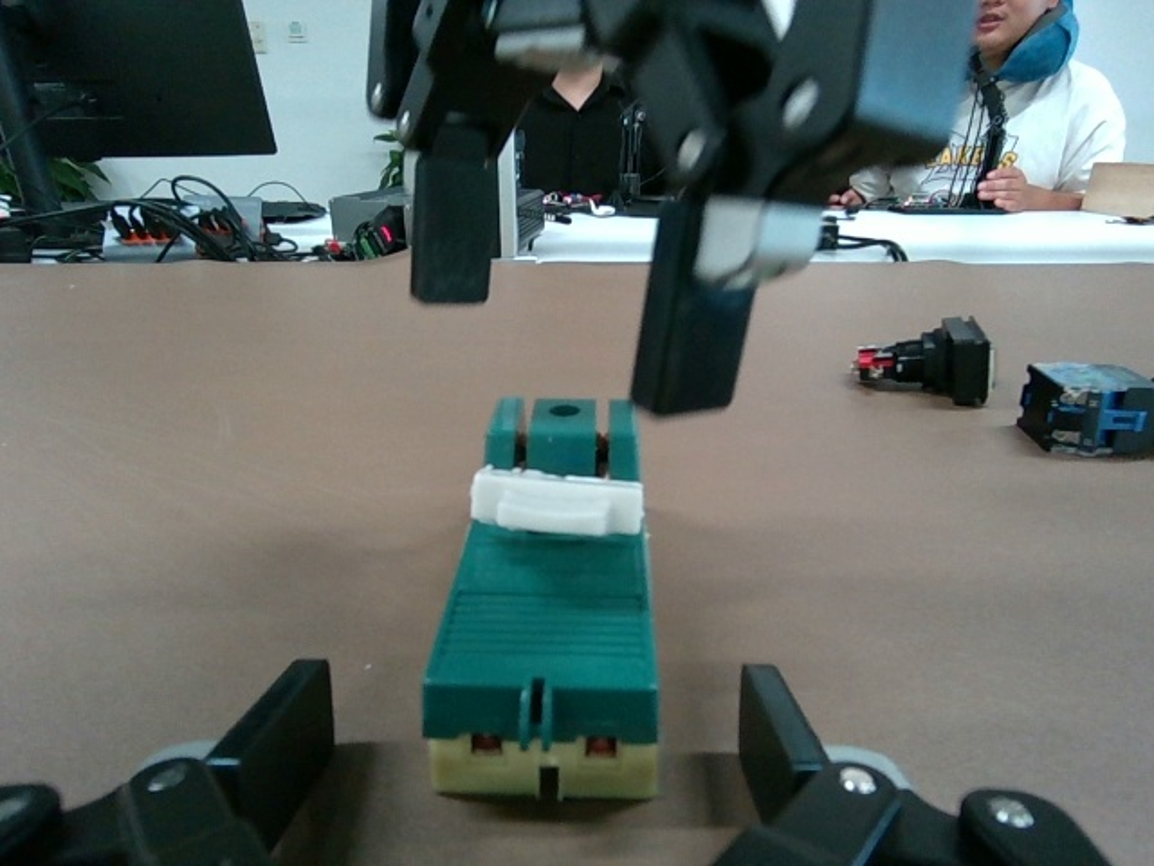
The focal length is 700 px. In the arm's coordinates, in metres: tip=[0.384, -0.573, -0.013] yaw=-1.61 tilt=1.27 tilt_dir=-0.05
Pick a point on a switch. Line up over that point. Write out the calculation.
Switch: at (541, 632)
Where the gripper would land: (538, 705)
Offset right in the image ≈ 0.003 m
Offset up in the image ≈ -0.016 m (as if seen from straight overhead; perspective puts the point's pixel above the landing spot)
Image right, in the arm's axes = (cos(yaw), sin(yaw)) = (cos(-1.61), sin(-1.61)) = (-0.039, -0.999)
Image up, in the arm's axes = (-sin(yaw), cos(yaw)) = (0.999, -0.039)
Move = offset right · image right + offset up · image up = 0.003 · (-0.039, -0.999) + (-0.016) · (0.999, -0.039) = (-0.016, -0.002) m
Target = tip + move = (0.384, -0.573) + (-0.016, -0.002) = (0.368, -0.575) m
Length of the move = √((-0.016)² + (-0.002)²) = 0.016 m
Lined up before the move (within 0.02 m)? 0.016 < 0.02, so yes
